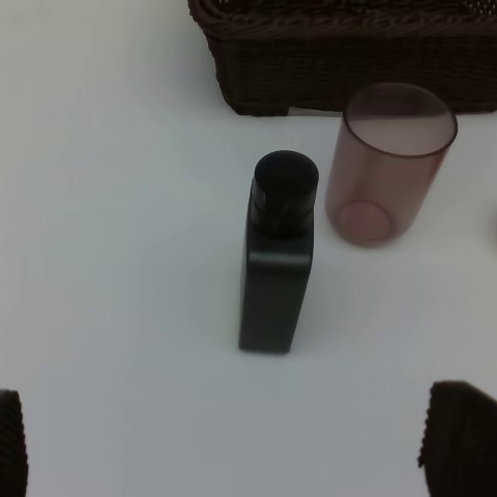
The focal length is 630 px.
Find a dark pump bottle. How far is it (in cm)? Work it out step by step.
Position in the image: (281, 206)
Edge pixels: (245, 249), (312, 254)
Size in the image = sqrt((312 - 245)**2 + (254 - 249)**2) = 67 px
Physical size ~ 3.4 cm
Distance = focal length * physical size / size in the image = 630 * 3.4 / 67 = 32.0 cm
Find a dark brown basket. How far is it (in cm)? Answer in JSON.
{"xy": [286, 54], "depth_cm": 44.5}
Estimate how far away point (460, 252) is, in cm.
43.2
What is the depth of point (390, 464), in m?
0.345
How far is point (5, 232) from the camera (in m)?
0.437
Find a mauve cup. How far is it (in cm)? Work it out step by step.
Position in the image: (399, 129)
Edge pixels: (343, 236), (418, 87)
Size in the image = sqrt((418 - 343)**2 + (236 - 87)**2) = 167 px
Physical size ~ 10.6 cm
Distance = focal length * physical size / size in the image = 630 * 10.6 / 167 = 40.0 cm
